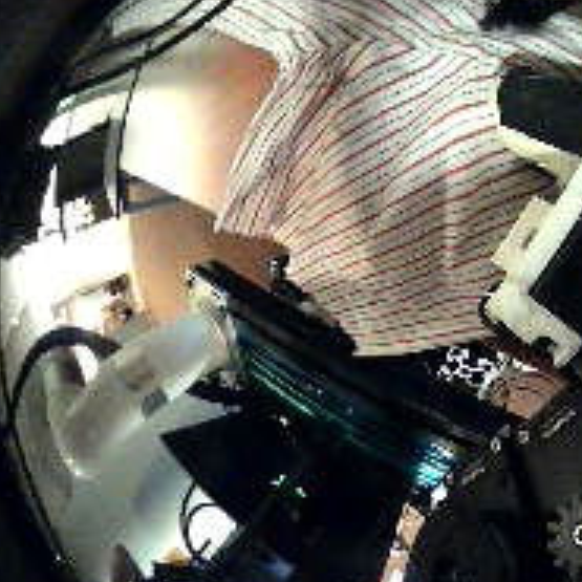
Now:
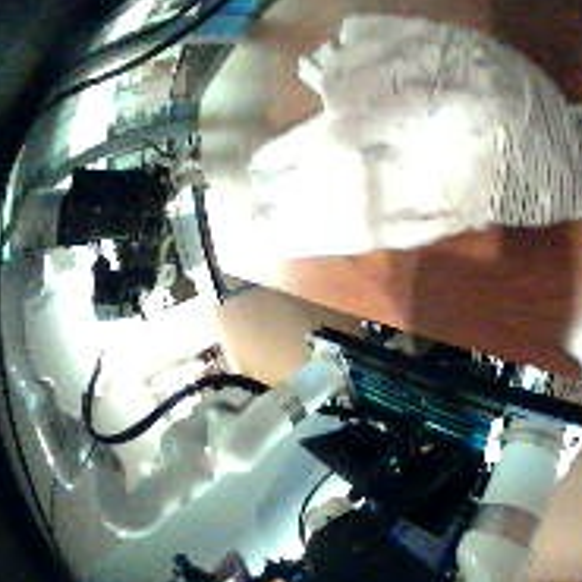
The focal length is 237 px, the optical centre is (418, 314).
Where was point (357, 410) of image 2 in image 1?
[244, 396]
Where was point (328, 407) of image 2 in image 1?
[207, 386]
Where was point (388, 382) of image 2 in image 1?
[288, 364]
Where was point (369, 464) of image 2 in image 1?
[257, 479]
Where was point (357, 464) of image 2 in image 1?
[239, 478]
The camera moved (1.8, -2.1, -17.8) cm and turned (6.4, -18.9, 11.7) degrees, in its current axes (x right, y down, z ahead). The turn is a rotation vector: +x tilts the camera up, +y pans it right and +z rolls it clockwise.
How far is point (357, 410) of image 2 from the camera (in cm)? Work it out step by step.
Same point in image 1: (244, 396)
Lens distortion: too large to triangulate
Depth by eye ≈ 56.6 cm
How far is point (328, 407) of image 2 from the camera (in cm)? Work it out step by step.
Same point in image 1: (207, 386)
Lens distortion: too large to triangulate
Depth by eye ≈ 54.3 cm
